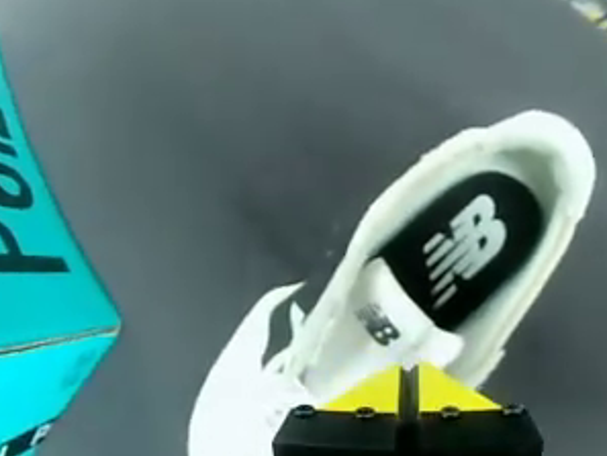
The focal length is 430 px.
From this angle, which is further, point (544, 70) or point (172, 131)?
point (172, 131)

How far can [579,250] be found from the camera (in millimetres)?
234

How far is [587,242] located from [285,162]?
0.21 metres

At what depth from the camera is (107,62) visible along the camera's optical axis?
1.077 ft

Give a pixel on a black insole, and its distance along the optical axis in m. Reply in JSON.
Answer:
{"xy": [462, 242], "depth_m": 0.206}

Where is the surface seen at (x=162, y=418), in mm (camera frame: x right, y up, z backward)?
(-113, -140, -291)

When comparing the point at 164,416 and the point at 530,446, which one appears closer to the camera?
the point at 530,446

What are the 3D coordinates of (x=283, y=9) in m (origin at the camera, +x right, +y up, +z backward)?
(-0.023, 0.161, -0.294)

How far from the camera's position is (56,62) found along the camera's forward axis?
346mm

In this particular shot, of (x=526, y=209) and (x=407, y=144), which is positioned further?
(x=407, y=144)

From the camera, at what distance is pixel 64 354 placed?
0.803 ft

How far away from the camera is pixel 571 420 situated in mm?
225

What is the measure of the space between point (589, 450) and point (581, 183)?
205 millimetres

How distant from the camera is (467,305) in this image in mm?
205

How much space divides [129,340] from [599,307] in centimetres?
33.1

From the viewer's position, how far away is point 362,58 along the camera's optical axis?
0.28m

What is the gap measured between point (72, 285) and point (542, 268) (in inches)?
11.65

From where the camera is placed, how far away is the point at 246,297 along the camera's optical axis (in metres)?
0.28
